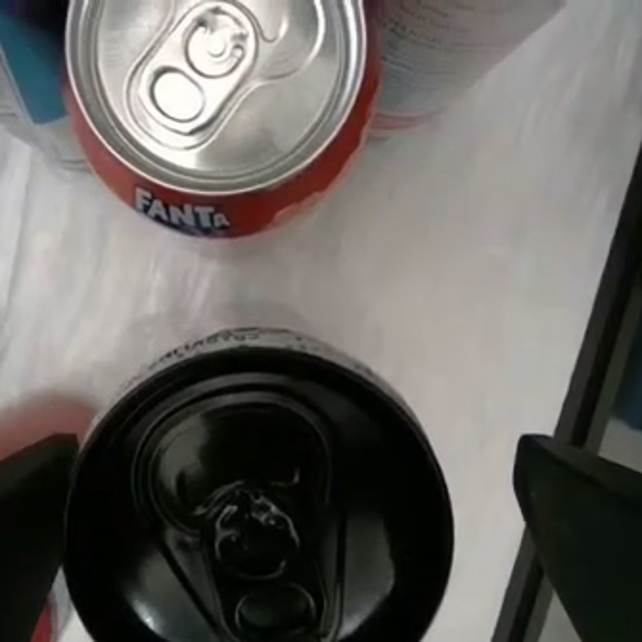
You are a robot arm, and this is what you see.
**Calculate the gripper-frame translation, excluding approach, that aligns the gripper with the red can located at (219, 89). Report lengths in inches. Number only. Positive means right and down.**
[-0.5, -2.4]

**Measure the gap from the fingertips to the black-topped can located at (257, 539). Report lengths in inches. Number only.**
1.1

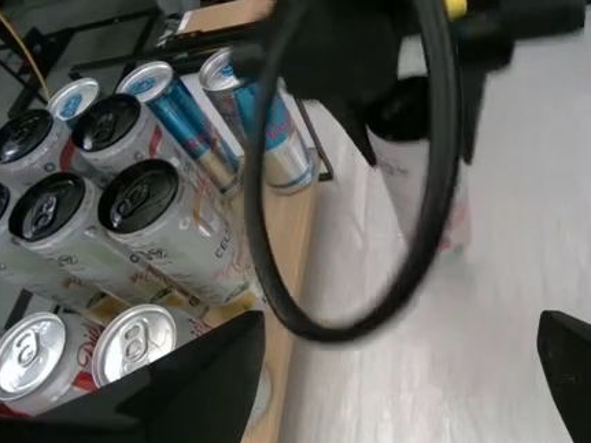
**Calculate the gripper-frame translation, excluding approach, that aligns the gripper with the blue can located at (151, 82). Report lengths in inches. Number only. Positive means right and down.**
[-7.0, -2.4]

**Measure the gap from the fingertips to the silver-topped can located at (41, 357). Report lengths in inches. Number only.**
10.2

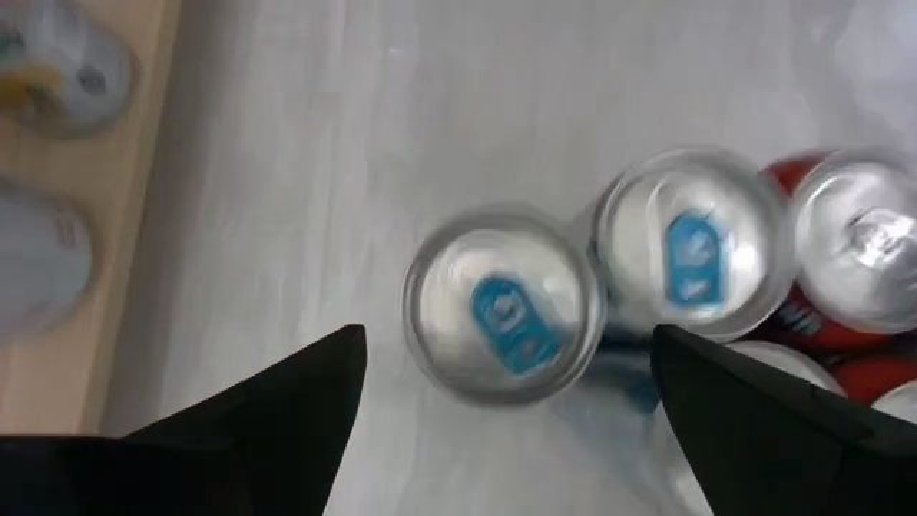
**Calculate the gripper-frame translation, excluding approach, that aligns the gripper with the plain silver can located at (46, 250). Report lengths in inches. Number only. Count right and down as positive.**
[-6.7, +0.0]

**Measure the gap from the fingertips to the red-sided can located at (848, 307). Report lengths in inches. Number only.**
4.3

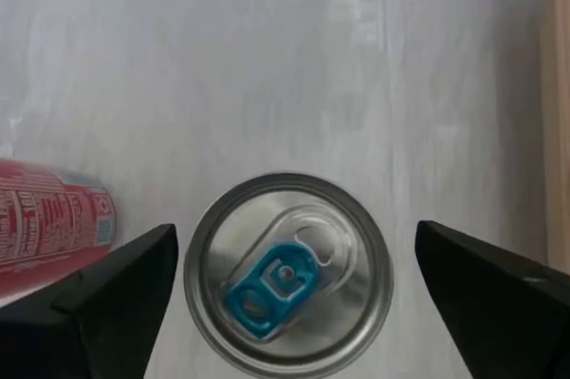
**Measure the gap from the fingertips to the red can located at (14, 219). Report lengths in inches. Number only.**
4.3

